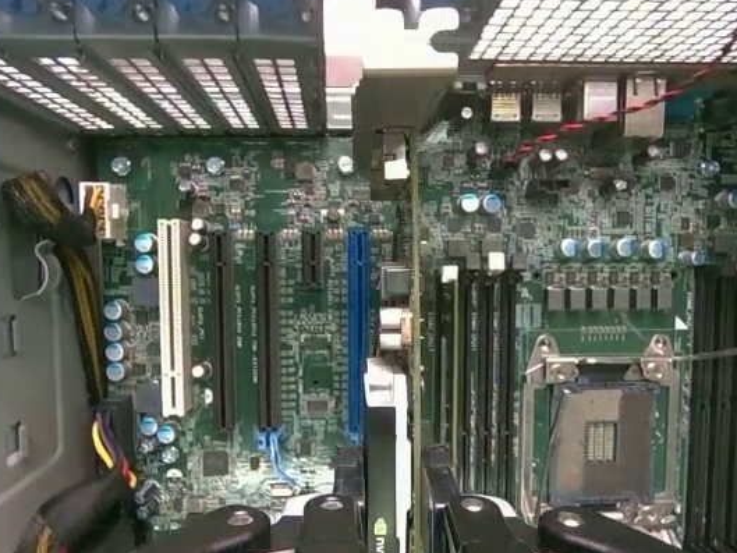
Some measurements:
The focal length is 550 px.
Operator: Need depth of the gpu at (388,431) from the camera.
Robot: 138 mm
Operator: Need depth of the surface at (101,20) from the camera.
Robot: 137 mm
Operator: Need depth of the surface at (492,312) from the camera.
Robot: 253 mm
